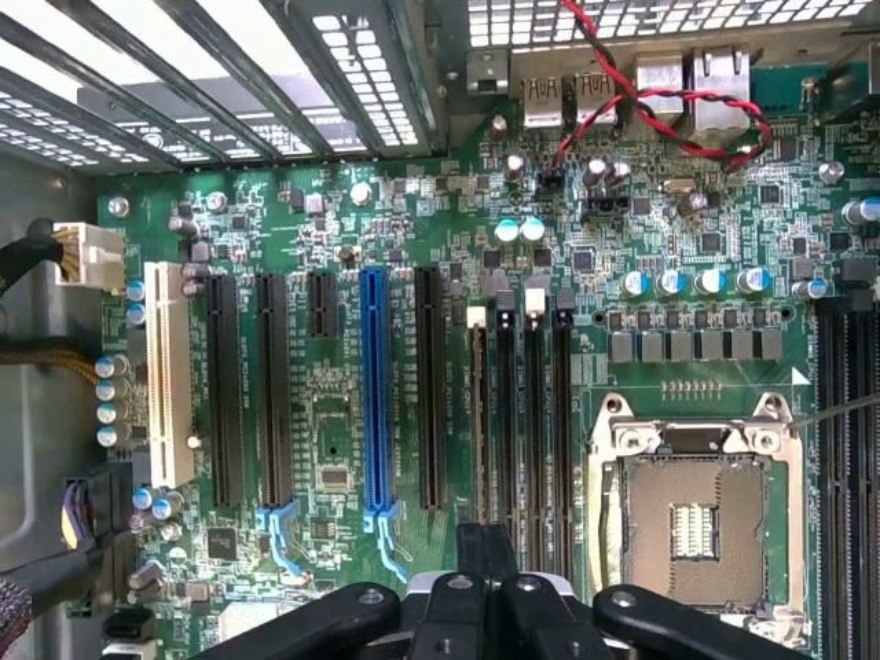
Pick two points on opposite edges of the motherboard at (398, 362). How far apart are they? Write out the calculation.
True size ~ 27.5 cm
Endpoints: (107, 363), (844, 362)
Apparent size = sqrt((844 - 107)**2 + (363 - 362)**2) = 737 px
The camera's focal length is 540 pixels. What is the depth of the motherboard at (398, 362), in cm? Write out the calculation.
Depth = focal length * true size / apparent size = 540 * 27.5 / 737 = 20.1 cm
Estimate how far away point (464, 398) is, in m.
0.21
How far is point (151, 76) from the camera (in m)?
0.14
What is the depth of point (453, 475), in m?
0.21
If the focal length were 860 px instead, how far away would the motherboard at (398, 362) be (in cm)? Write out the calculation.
Depth = focal length * true size / apparent size = 860 * 27.5 / 737 = 32.1 cm
